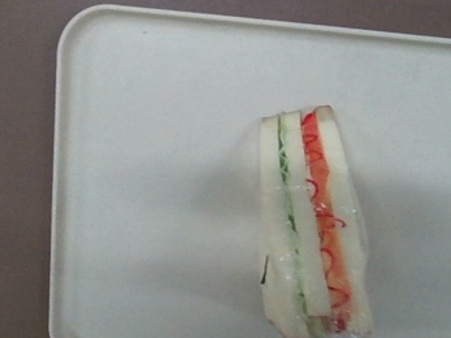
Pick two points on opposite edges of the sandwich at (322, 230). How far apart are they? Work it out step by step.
True size ≈ 5.9 cm
Endpoints: (260, 235), (364, 228)
Size in pixels = sqrt((364 - 260)^2 + (235 - 228)^2) = 104 px
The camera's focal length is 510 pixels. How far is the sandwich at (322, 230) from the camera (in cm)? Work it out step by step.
Distance = focal length * true size / size in pixels = 510 * 5.9 / 104 = 28.9 cm
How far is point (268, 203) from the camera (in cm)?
29.9
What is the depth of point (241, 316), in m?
0.37
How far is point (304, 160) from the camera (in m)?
0.31
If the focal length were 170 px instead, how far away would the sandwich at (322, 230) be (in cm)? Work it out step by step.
Distance = focal length * true size / size in pixels = 170 * 5.9 / 104 = 9.6 cm
